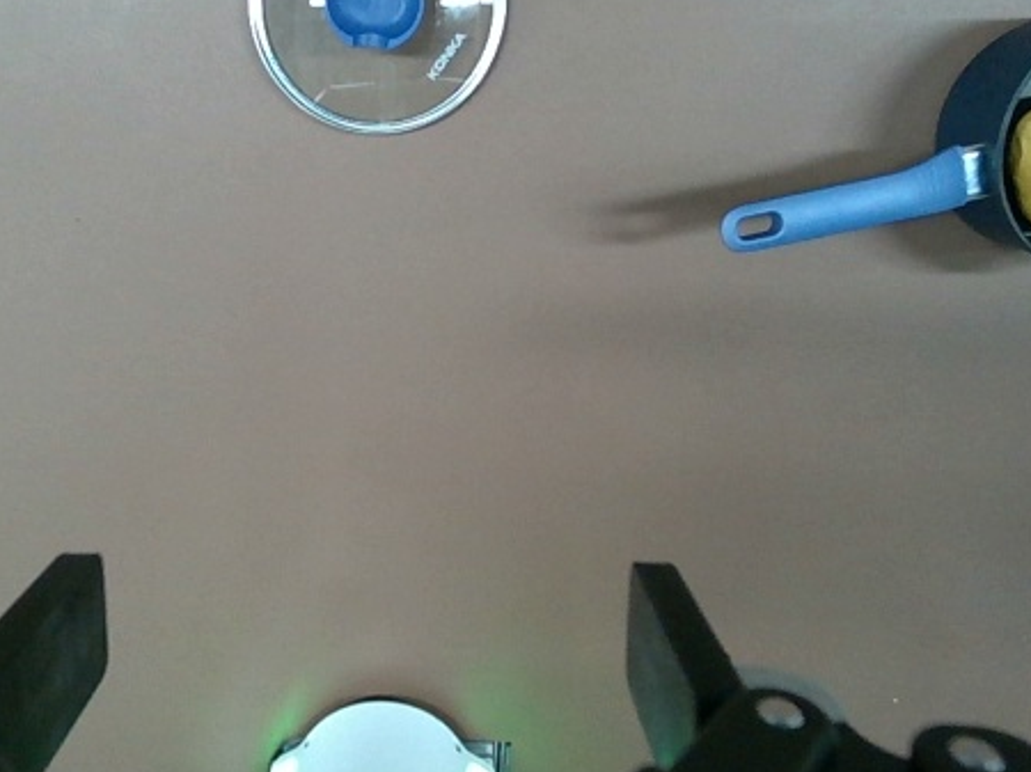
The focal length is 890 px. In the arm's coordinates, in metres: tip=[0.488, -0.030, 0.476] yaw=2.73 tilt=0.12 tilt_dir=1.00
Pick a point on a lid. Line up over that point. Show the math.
Lid: at (379, 3)
Where the gripper would land: (422, 227)
Offset right in the image ≈ -0.023 m
Offset up in the image ≈ 0.149 m
Image right, in the arm's axes = (cos(yaw), sin(yaw)) = (cos(2.73), sin(2.73)) = (-0.916, 0.400)
Image up, in the arm's axes = (-sin(yaw), cos(yaw)) = (-0.400, -0.916)
Move = offset right × image right + offset up × image up = -0.023 × (-0.916, 0.400) + 0.149 × (-0.400, -0.916) = (-0.039, -0.146) m
New position = tip + move = (0.488, -0.030) + (-0.039, -0.146) = (0.449, -0.176) m
Length of the move = √((-0.039)² + (-0.146)²) = 0.151 m
Lined up before moving (within 0.02 m)? 0.151 ≥ 0.02, so no
